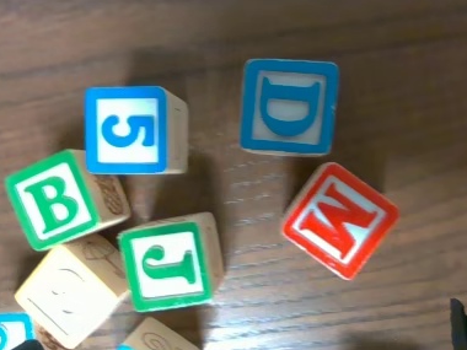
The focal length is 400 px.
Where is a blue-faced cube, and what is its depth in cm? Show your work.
Location: (135, 114)
Endpoints: (136, 87), (136, 173)
Span in the image = 173 - 87 = 86 px
Real span ≈ 3.0 cm
Depth = focal length * real span / span in the image = 400 * 3.0 / 86 = 14.0 cm
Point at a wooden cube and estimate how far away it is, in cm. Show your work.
Location: (69, 202)
Endpoints: (17, 214), (114, 177)
Span in the image = sqrt((114 - 17)^2 + (214 - 177)^2) = 104 px
Real span ≈ 3.9 cm
Depth = focal length * real span / span in the image = 400 * 3.9 / 104 = 15.0 cm
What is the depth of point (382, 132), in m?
0.158
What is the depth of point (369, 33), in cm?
15.5
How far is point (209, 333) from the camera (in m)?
0.175
